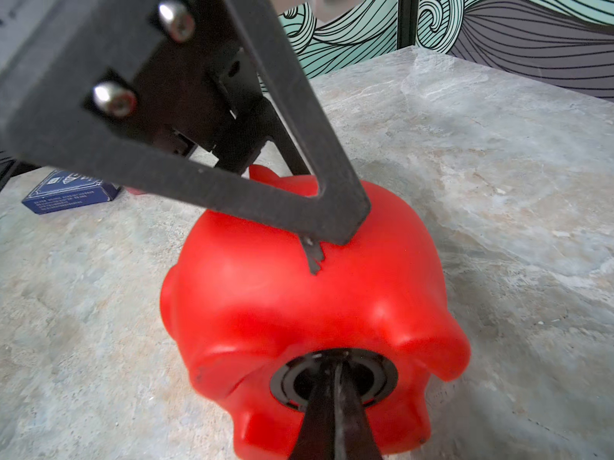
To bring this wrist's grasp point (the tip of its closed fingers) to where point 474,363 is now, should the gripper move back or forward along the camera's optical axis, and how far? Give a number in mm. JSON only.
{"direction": "forward", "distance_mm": 40}

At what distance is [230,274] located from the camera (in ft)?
0.270

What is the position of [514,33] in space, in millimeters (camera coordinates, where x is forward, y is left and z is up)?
(355, -309, 274)

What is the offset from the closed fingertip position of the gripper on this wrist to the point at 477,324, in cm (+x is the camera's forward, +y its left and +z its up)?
(5.3, -9.4, -0.4)

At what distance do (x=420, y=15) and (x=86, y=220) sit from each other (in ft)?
2.109

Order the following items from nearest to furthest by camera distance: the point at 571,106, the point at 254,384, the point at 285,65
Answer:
the point at 285,65
the point at 254,384
the point at 571,106

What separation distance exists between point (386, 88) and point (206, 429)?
0.431 m

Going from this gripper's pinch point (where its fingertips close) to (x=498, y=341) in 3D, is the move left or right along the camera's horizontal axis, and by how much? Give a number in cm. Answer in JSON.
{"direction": "right", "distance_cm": 10.1}

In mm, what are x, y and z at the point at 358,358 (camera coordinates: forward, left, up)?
(82, -17, -39)

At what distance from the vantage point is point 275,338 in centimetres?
7.8

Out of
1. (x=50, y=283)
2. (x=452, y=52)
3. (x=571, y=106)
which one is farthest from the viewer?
(x=452, y=52)

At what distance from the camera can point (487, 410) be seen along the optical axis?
0.122 meters

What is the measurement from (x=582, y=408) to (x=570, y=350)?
0.089ft

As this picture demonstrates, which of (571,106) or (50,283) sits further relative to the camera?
(571,106)

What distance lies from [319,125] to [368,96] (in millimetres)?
361

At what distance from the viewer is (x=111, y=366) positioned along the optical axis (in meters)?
0.179

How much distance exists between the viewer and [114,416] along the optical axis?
158mm

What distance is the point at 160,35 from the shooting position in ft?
0.197

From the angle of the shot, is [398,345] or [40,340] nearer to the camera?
[398,345]

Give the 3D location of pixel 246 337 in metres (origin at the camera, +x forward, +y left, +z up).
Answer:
(0.078, 0.017, -0.029)

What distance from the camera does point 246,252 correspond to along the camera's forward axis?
8.3cm

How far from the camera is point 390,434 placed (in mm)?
100

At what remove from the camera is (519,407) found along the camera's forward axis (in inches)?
4.72

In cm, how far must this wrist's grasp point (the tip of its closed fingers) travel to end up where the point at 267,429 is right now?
3.4

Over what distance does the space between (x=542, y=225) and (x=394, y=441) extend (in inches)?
7.33

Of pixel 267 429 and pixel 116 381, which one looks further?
pixel 116 381

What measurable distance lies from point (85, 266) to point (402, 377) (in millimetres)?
280
